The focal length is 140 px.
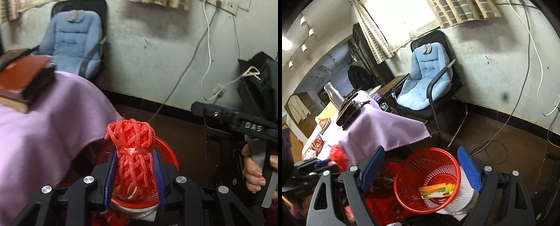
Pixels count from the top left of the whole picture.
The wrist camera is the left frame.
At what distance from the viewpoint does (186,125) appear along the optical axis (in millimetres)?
1220

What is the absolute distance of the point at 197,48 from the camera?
2.605 feet

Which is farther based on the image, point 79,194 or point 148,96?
point 148,96

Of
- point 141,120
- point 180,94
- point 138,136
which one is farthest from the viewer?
point 141,120

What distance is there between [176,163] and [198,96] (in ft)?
2.781

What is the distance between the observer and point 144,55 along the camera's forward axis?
930mm

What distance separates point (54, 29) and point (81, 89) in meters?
0.897

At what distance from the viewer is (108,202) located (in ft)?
0.211

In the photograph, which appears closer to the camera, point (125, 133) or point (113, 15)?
point (125, 133)

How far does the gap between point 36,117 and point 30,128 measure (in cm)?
1.7

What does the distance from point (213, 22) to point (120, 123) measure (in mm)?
906

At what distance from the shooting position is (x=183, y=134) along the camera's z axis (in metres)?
1.150

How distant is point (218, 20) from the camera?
0.624 meters

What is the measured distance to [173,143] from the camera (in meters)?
1.074

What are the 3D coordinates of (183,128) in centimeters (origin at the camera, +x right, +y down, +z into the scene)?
(38.8, 13.2, 119.3)

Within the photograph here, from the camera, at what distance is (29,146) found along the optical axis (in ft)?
0.405

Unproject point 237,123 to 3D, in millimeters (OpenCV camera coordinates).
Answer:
(109, 11, 129)
